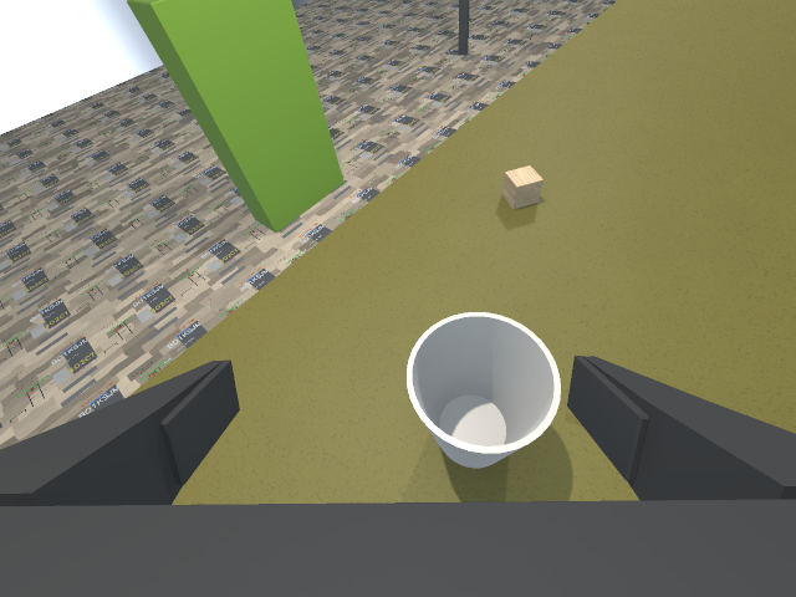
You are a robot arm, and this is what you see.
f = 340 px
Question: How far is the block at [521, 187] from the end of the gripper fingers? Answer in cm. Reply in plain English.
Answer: The distance from the fingertips to the block at [521, 187] is 31.7 centimeters.

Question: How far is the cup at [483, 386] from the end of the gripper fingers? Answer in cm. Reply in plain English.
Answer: The distance from the fingertips to the cup at [483, 386] is 15.7 centimeters.

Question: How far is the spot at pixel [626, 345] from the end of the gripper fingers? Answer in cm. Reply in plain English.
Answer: The distance from the fingertips to the spot at pixel [626, 345] is 24.3 centimeters.

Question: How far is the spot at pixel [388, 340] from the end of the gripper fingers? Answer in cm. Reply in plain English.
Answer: The distance from the fingertips to the spot at pixel [388, 340] is 19.6 centimeters.

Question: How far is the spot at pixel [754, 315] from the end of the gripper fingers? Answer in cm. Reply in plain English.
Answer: The distance from the fingertips to the spot at pixel [754, 315] is 32.6 centimeters.

